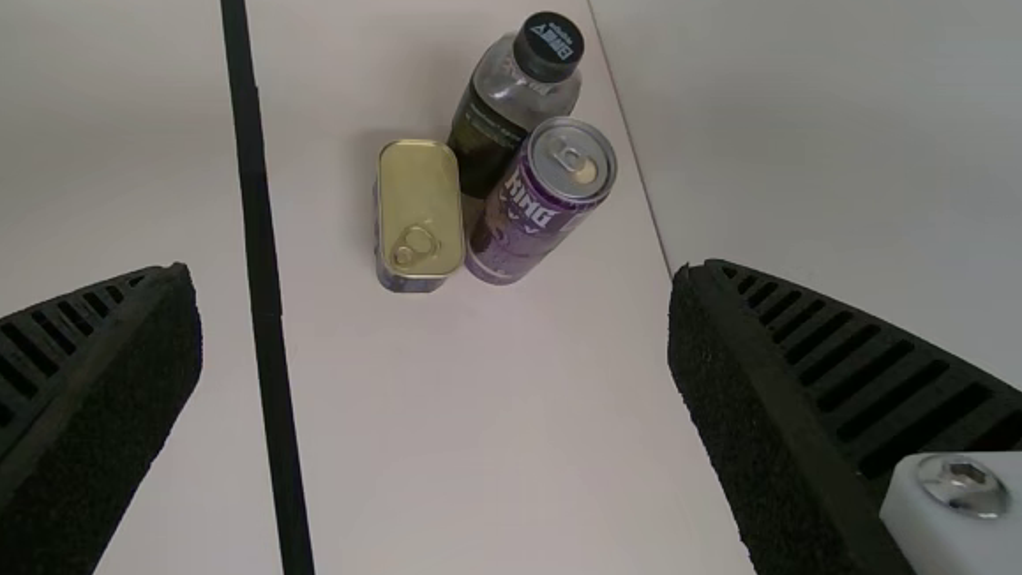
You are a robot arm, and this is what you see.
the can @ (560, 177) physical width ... 5.2 cm
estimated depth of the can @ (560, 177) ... 38.8 cm
